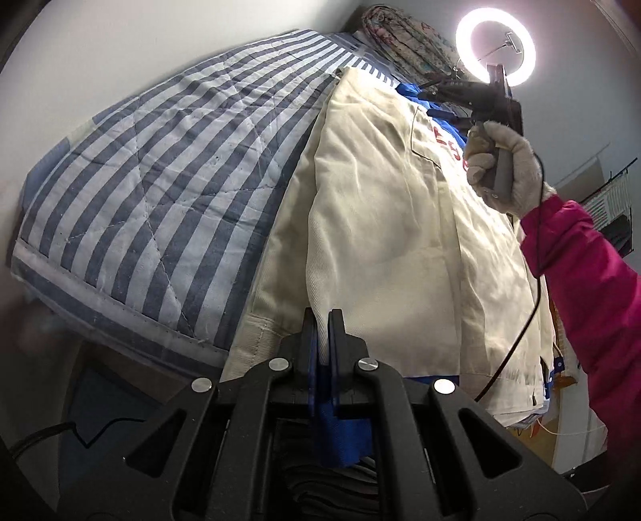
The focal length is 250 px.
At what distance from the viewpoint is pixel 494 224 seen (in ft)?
1.463

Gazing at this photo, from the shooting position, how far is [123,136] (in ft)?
0.448

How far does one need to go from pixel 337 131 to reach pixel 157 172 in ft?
0.605

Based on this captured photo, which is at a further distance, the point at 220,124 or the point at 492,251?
the point at 492,251

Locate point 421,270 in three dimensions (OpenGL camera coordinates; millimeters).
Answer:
(103, -18, -241)

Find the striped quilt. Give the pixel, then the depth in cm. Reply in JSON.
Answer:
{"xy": [160, 180], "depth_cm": 14.8}

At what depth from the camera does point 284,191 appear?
200mm

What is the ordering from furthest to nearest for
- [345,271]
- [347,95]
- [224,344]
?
[347,95] → [345,271] → [224,344]

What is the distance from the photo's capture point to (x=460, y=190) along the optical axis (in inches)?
15.14

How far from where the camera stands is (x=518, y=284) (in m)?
0.390

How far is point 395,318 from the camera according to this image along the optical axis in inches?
7.67

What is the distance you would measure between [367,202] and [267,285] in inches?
4.97

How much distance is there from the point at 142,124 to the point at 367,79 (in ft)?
1.240

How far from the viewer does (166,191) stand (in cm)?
14.8

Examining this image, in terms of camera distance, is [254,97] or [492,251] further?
[492,251]

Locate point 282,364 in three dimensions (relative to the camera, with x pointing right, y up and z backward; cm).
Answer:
(-1.4, -3.9, -7.9)

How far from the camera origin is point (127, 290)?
112 mm

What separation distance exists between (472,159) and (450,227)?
99 millimetres
